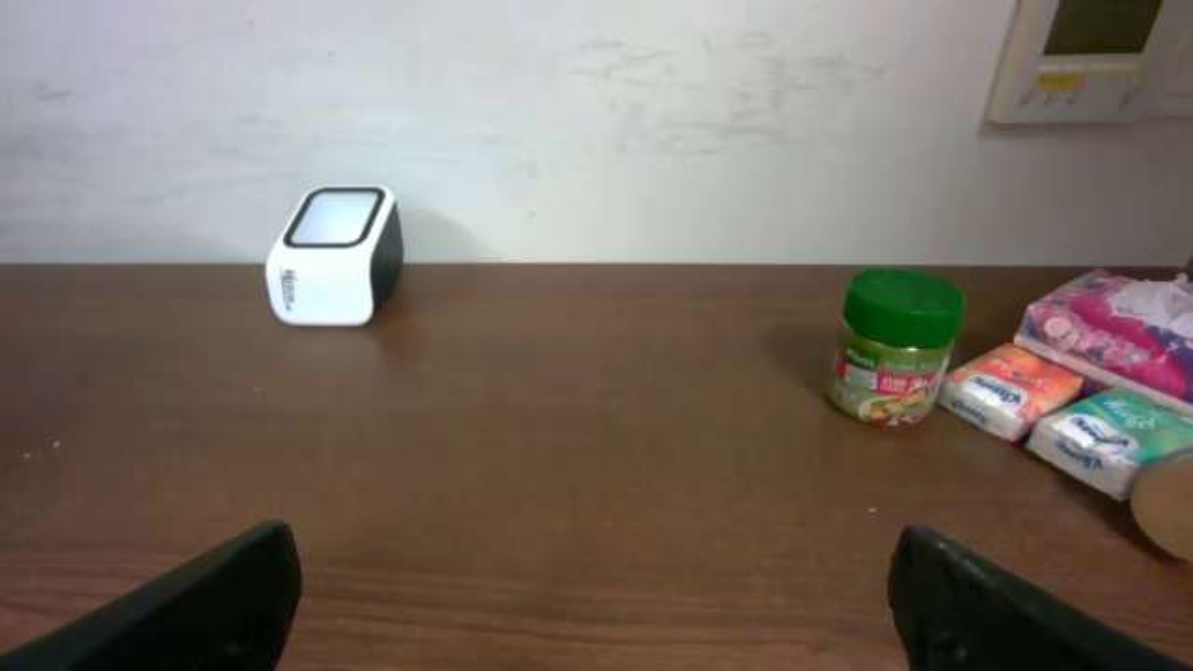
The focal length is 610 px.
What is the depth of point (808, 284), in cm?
57.5
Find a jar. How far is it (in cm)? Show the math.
Pixel: (905, 306)
Endpoints: (877, 424), (911, 271)
Span in the image = sqrt((911 - 877)^2 + (424 - 271)^2) = 157 px
Physical span: about 9.9 cm
Distance from the camera = focal length * physical span / span in the image = 610 * 9.9 / 157 = 38.5 cm
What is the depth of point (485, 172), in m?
0.587
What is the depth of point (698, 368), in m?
0.450
